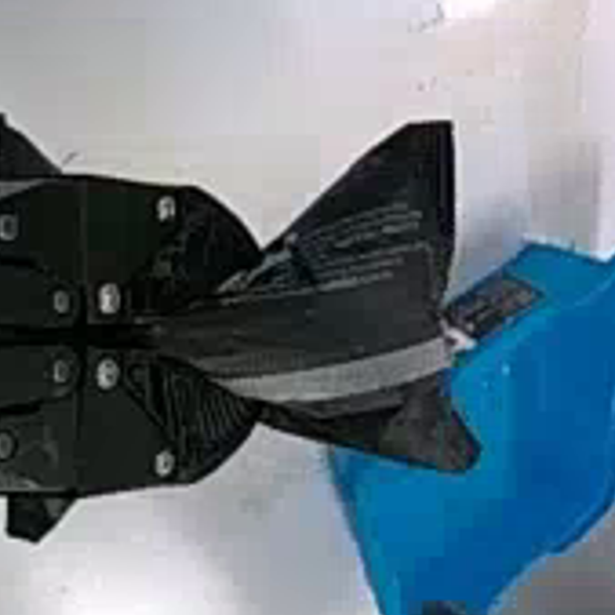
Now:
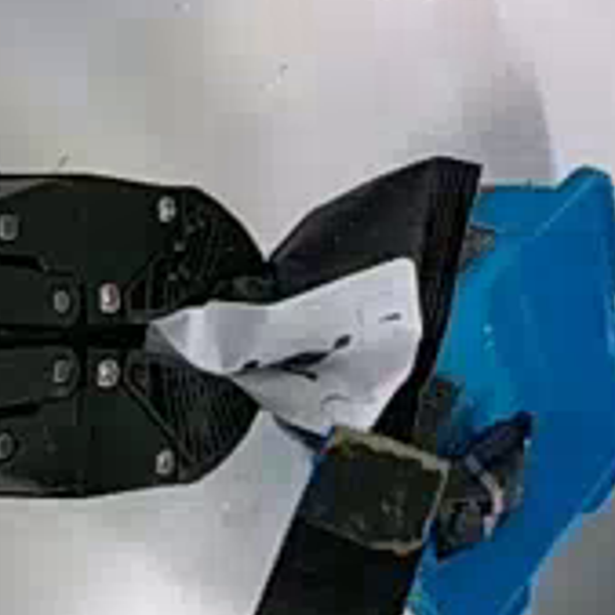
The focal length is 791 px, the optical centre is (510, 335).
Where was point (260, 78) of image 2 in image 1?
[369, 123]
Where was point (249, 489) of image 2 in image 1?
[265, 482]
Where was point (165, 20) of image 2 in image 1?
[305, 64]
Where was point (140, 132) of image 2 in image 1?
[259, 156]
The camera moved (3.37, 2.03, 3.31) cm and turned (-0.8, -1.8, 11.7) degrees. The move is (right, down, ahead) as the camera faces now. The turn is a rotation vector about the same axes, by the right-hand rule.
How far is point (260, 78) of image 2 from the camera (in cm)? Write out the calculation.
Match in image 1: (369, 123)
Lens distortion: small
Without the rotation = (369, 123) rotated by (0.8, 1.8, -11.7) degrees = (353, 143)
Parallax in x = 353 - 260 = 93 px
Pixels from centre = 353 - 510 = -157 px
Depth = (focal length * move right - pixels from centre * move ahead) / parallax = (791 * 3.37 - (-157) * 3.31) / 93 = (2665.67 - (-519.67)) / 93 = 3185.34 / 93 = 34.3 cm
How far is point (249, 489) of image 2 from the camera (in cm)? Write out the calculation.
Match in image 1: (265, 482)
Lens distortion: small
Without the rotation = (265, 482) rotated by (0.8, 1.8, -11.7) degrees = (326, 513)
Parallax in x = 326 - 249 = 77 px
Pixels from centre = 326 - 510 = -184 px
Depth = (focal length * move right - pixels from centre * move ahead) / parallax = (791 * 3.37 - (-184) * 3.31) / 77 = (2665.67 - (-609.04)) / 77 = 3274.71 / 77 = 42.5 cm
